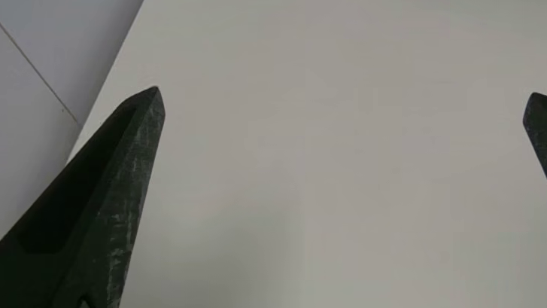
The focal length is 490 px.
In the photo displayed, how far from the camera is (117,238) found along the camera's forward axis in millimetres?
93

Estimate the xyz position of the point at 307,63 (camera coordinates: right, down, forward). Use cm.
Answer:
(2.8, -7.4, 39.1)

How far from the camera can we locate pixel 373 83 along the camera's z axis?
1.227ft

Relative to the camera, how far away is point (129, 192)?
0.099 m

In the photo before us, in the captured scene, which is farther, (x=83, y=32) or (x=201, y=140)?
(x=83, y=32)

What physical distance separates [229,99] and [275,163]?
0.068m

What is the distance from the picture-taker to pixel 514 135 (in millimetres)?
338

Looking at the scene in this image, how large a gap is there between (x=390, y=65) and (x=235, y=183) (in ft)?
0.509

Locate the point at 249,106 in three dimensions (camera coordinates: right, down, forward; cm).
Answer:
(-1.8, -3.7, 37.5)

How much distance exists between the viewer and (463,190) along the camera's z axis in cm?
32.1

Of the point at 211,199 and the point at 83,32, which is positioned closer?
the point at 211,199

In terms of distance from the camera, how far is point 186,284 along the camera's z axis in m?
0.311

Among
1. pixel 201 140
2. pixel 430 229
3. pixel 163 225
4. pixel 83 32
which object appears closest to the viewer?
pixel 430 229

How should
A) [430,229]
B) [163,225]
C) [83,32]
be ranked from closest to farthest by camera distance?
[430,229] < [163,225] < [83,32]

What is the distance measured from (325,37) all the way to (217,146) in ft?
0.435

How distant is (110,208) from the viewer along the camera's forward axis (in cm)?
8.9

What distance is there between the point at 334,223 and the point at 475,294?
9.5 cm

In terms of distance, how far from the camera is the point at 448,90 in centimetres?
36.3

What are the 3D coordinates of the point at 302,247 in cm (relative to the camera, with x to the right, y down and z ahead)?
(1.9, 5.9, 31.5)

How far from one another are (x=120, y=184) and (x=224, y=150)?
26.3cm

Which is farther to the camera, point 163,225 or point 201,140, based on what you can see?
point 201,140

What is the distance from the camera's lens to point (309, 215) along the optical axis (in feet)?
1.065
